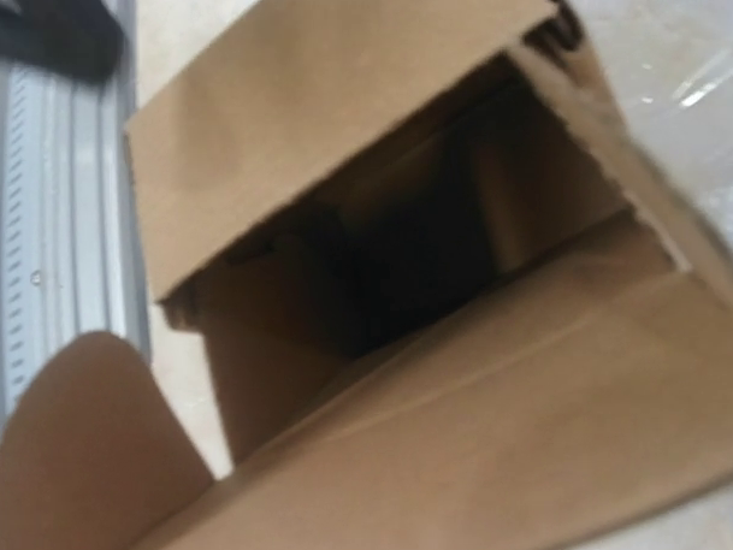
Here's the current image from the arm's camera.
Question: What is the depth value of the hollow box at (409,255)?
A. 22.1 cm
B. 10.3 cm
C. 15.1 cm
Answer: A

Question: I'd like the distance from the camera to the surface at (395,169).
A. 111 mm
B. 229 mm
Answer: B

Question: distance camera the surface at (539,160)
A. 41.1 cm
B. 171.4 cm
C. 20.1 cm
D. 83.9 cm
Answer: C

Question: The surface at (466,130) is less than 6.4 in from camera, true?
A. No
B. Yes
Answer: A

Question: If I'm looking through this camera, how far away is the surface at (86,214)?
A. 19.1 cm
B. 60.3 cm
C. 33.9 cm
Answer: C

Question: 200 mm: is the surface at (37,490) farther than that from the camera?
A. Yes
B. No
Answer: B

